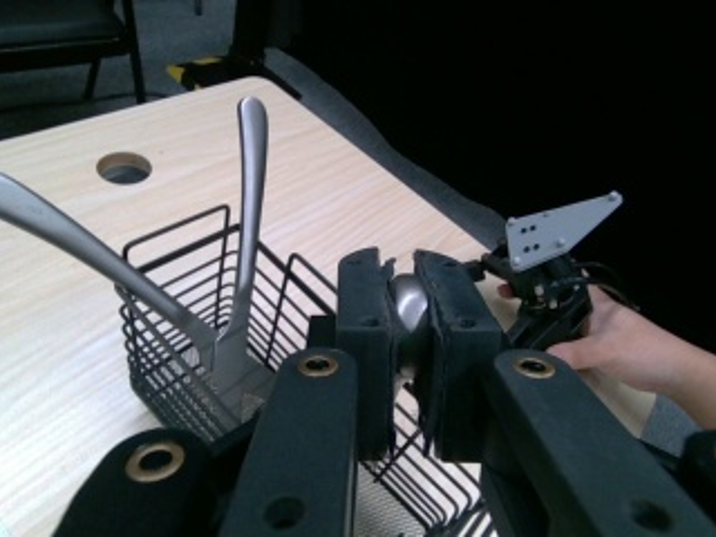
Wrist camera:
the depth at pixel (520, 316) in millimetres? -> 396 mm
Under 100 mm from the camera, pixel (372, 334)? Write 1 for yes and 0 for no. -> 1
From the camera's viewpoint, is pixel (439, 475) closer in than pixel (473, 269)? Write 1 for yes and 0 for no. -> 1
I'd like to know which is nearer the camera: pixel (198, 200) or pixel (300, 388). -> pixel (300, 388)
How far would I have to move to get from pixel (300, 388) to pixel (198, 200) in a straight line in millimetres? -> 437 mm
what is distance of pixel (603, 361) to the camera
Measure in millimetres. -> 377 mm
